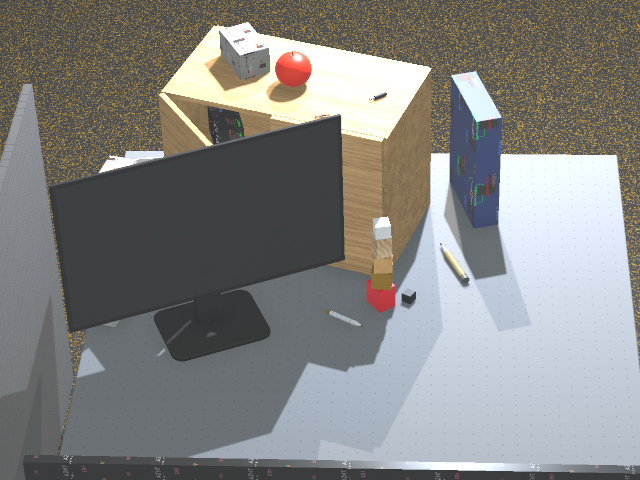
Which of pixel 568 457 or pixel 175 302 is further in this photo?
pixel 175 302

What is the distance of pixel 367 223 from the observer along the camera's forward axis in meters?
4.297

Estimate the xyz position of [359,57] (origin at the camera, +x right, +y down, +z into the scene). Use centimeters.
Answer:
(8.7, -40.3, 439.8)

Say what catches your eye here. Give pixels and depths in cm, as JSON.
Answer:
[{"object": "monitor", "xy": [201, 234], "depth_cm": 410.3}, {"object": "block", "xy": [381, 297], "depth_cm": 426.3}]

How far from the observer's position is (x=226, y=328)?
4.247 meters

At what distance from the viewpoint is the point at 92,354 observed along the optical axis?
4.209 metres

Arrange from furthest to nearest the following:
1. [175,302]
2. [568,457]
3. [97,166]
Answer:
[97,166] > [175,302] > [568,457]

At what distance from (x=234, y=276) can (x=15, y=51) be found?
8.375ft

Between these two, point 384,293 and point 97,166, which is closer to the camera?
point 384,293

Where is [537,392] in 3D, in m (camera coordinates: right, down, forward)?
(0.445, 0.312, 4.080)

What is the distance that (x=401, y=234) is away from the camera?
441.5 cm

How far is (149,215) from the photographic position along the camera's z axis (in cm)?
402.4

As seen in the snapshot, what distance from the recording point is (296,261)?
167.04 inches

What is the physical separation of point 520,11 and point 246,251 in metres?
2.702

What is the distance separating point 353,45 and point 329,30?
122 mm

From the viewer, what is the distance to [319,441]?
398.6 centimetres

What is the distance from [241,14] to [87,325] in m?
2.701

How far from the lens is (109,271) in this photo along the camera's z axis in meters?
4.071
